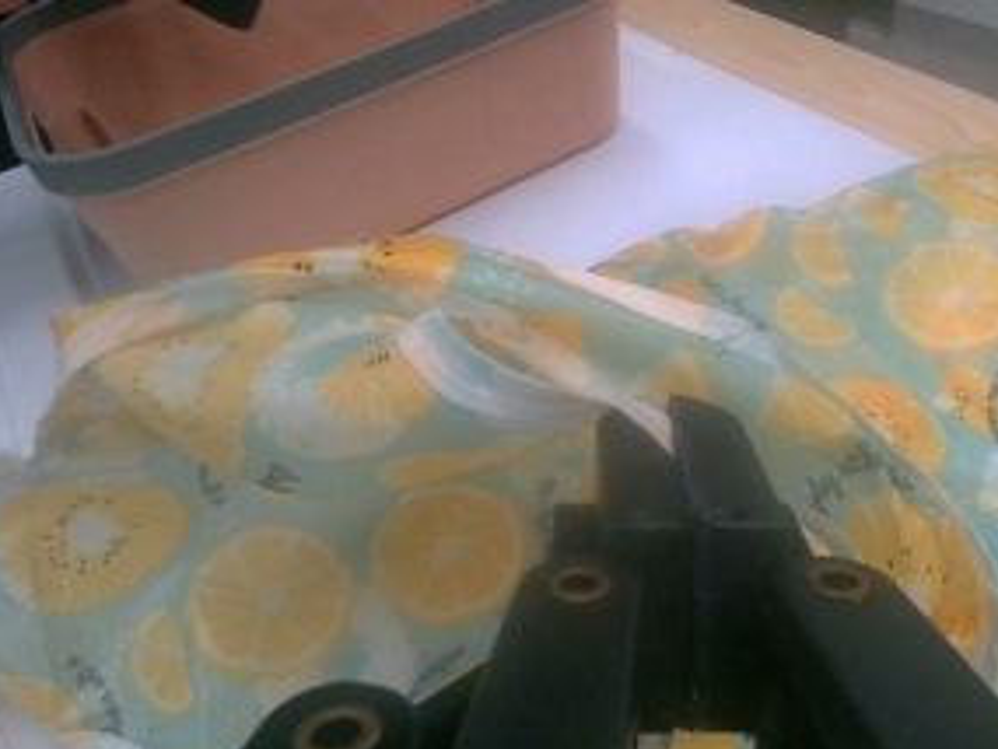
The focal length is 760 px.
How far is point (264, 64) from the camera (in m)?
0.45
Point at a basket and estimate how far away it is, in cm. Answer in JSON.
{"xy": [379, 159], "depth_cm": 32.6}
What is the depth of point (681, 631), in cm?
8.1
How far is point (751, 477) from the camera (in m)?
0.09
